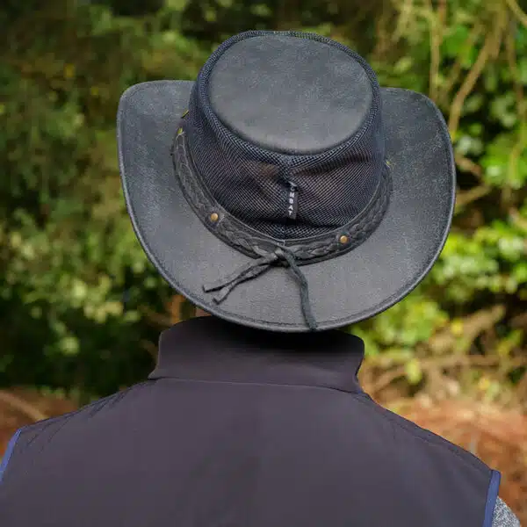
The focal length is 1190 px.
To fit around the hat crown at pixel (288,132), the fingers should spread 18.0 cm.
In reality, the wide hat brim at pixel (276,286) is 30.7 cm wide.
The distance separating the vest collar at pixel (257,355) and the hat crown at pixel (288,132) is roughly 19.7 cm.
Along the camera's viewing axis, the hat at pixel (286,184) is 104.5 cm out.
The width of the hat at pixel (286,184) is 31.1 cm.
